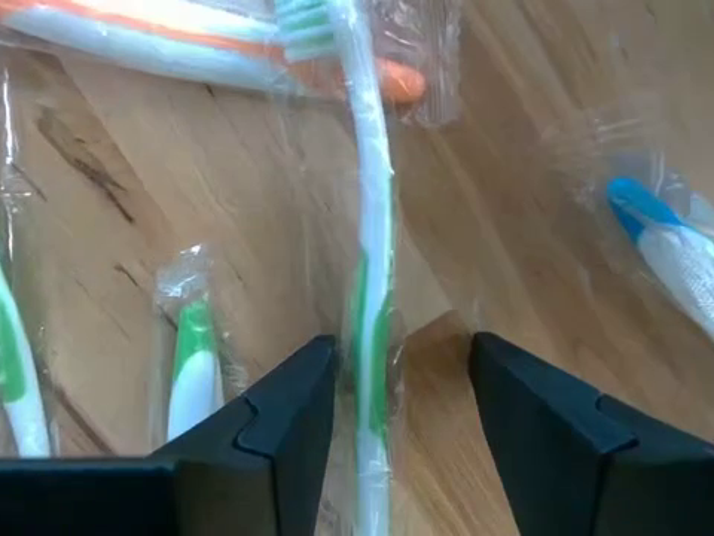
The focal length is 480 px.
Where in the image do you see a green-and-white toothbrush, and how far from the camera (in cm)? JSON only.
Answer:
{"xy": [377, 227], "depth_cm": 9.7}

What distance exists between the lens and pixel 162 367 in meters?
0.11

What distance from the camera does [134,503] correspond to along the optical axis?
3.6cm

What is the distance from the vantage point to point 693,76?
0.304 feet

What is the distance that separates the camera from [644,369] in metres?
0.10

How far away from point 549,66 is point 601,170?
0.92 inches

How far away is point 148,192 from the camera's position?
0.336 feet

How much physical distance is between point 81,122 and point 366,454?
9.2cm

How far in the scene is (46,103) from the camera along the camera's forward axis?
101 mm

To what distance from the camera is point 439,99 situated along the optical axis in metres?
0.10

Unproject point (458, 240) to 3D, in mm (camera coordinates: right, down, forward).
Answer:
(21, -6, 100)

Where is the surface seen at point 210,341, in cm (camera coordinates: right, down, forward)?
(-3.1, 1.6, 10.4)

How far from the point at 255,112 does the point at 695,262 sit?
0.304 ft

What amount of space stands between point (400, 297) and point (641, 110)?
0.06 meters

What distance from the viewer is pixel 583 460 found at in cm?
6.2
